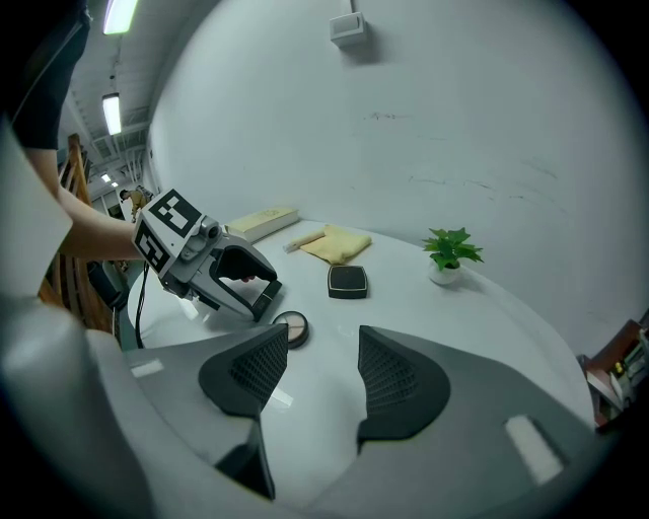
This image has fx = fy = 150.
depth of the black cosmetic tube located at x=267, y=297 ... 218 mm.
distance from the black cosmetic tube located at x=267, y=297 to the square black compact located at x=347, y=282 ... 131 mm.
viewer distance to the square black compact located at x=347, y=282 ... 254 mm.
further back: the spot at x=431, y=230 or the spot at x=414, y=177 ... The spot at x=414, y=177.
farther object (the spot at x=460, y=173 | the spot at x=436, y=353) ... The spot at x=460, y=173.
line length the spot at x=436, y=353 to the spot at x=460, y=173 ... 420 mm.
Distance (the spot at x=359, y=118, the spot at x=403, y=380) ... 487 mm.
